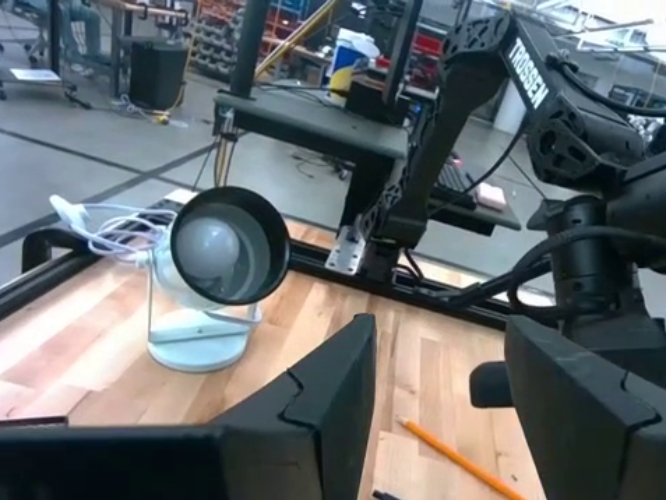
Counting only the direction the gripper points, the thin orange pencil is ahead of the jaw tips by 32 cm.
